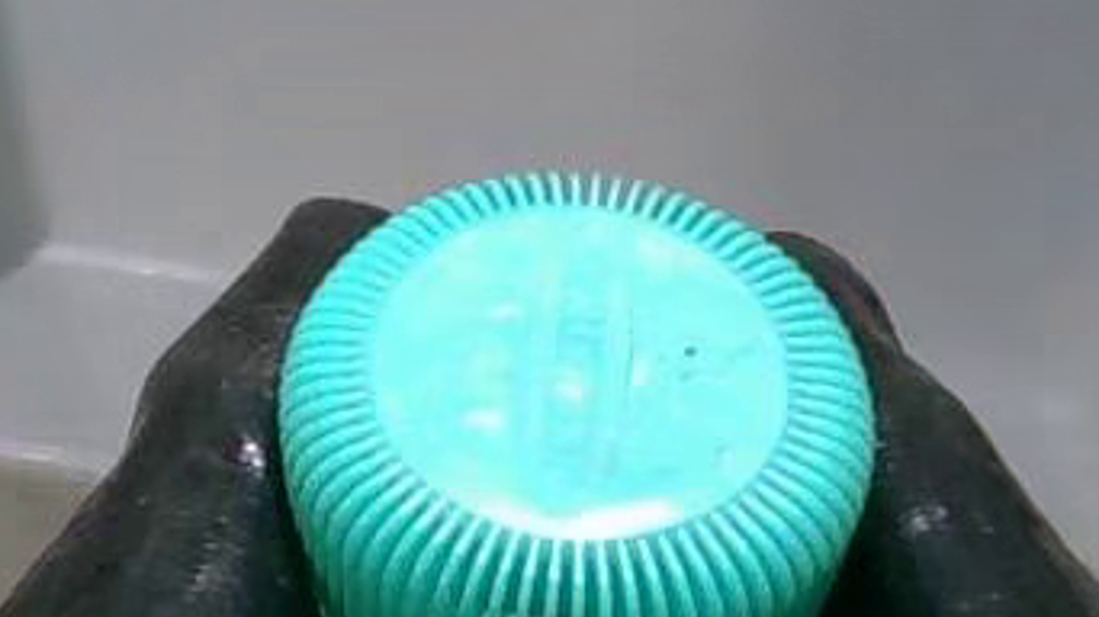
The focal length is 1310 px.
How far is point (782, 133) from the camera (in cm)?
24.8
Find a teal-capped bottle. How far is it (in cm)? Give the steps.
Pixel: (573, 409)
Edges: (326, 613), (814, 613)
Size in the image = 814 - 326 = 488 px
Actual size ≈ 2.5 cm
Depth = focal length · actual size / size in the image = 1310 · 2.5 / 488 = 6.7 cm
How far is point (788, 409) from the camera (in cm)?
6.9
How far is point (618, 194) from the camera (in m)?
0.079
